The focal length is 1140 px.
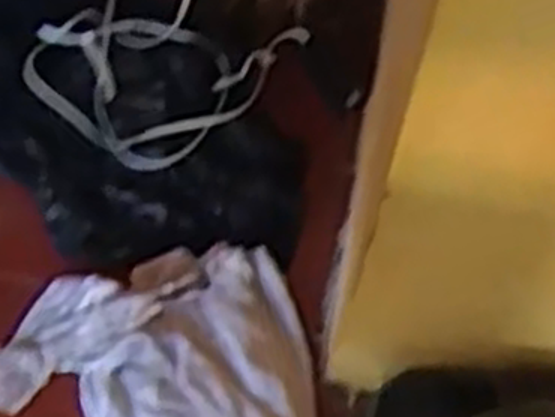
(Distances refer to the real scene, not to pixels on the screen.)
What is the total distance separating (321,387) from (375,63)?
354 mm

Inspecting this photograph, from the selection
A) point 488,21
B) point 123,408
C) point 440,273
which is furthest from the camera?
point 123,408

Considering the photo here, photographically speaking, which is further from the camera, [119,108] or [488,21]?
[119,108]

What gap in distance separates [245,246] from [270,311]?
0.073 m

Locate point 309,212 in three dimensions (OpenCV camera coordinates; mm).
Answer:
(37, 4, 1307)

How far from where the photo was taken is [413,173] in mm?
793

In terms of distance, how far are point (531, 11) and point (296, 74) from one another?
27.48 inches

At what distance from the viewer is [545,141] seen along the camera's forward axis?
29.04 inches

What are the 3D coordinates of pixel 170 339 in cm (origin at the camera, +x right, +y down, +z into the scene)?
(-10.8, 13.1, 115.2)

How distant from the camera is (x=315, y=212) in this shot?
130.9cm

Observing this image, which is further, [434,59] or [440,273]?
[440,273]

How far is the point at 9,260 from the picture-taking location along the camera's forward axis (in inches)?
48.18

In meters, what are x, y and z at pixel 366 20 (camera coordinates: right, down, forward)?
(0.099, -0.209, 1.259)

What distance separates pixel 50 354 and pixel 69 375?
0.103 ft

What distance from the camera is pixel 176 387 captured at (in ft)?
3.745

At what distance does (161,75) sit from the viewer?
1322mm

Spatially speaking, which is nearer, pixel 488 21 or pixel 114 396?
pixel 488 21

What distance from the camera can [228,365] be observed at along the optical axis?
1157 millimetres

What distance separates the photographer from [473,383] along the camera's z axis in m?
1.104

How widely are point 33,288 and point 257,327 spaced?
24.0cm

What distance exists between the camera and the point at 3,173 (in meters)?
1.271

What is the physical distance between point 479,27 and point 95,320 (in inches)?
24.95

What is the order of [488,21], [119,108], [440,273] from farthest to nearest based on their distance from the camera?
[119,108]
[440,273]
[488,21]
